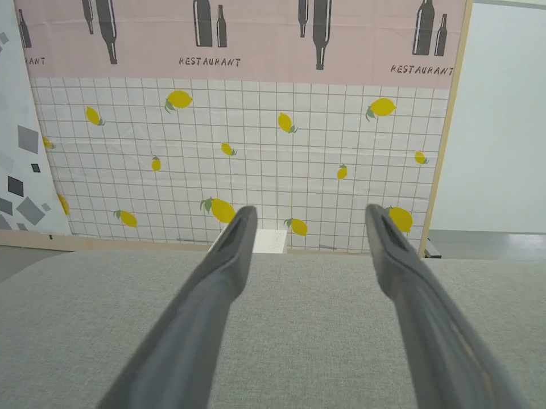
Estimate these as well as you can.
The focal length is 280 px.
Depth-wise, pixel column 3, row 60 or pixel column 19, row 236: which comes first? pixel column 3, row 60
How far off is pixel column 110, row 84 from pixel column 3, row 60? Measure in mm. 340
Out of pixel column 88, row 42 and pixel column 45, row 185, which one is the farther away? pixel column 45, row 185
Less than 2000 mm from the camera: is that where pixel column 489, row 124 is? yes
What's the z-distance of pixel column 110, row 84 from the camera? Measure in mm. 861
